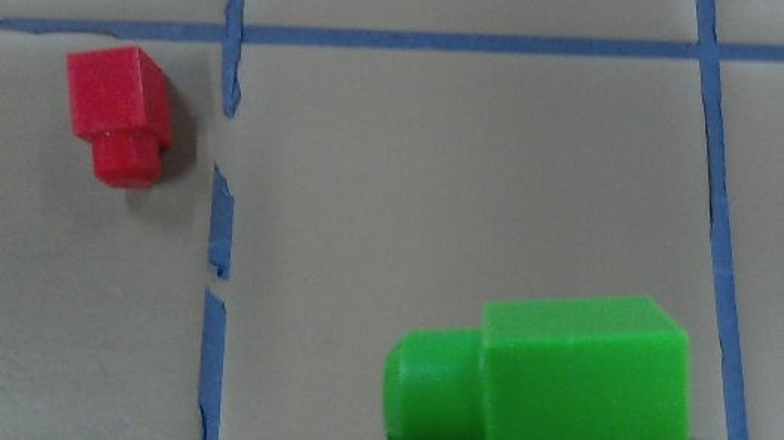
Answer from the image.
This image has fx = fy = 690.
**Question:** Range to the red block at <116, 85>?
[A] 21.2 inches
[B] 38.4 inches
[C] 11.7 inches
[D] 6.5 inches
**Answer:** [C]

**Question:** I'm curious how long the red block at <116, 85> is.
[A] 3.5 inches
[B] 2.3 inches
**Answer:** [B]

